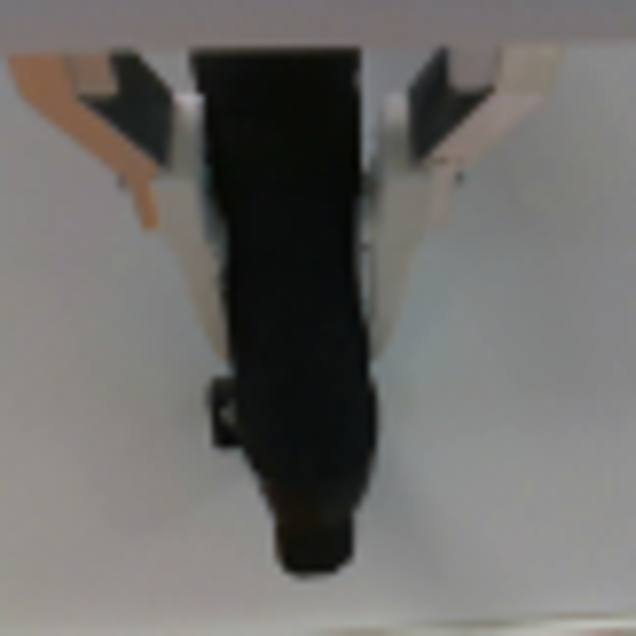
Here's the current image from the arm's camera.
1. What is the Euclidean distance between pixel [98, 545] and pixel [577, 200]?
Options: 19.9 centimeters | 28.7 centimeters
19.9 centimeters
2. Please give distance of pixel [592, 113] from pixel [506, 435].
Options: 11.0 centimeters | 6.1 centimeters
11.0 centimeters
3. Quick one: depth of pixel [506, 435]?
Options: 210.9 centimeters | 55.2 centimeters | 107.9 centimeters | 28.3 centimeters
28.3 centimeters
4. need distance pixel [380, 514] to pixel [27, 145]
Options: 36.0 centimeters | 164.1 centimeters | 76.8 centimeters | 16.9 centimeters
16.9 centimeters
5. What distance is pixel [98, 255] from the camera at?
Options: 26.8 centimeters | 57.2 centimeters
26.8 centimeters
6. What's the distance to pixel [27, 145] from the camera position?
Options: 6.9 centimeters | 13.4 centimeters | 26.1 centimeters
26.1 centimeters
